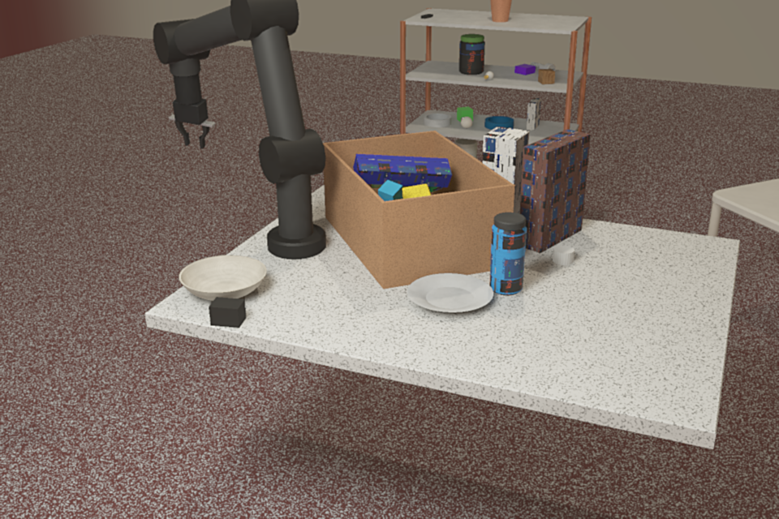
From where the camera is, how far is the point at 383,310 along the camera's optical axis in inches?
61.26

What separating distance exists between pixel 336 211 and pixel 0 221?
2.389 m

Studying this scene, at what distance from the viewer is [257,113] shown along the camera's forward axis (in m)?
5.218

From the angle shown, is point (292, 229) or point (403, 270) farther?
point (292, 229)

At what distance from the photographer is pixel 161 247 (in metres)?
3.451

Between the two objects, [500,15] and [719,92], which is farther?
[719,92]

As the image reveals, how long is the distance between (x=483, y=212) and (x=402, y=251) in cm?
16.8

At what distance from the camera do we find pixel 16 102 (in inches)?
216.07

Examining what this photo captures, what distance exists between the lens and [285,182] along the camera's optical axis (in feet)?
5.606

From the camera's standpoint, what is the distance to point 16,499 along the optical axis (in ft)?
6.916

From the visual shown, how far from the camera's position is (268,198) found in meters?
3.939

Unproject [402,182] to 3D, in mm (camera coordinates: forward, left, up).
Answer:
(1804, -26, 158)

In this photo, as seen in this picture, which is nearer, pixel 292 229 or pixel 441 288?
pixel 441 288

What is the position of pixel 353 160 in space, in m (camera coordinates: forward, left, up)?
(1.917, 0.078, 0.215)

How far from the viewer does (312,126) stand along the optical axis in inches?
195.43

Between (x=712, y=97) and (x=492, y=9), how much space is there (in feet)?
10.477

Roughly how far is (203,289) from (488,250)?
0.538 metres
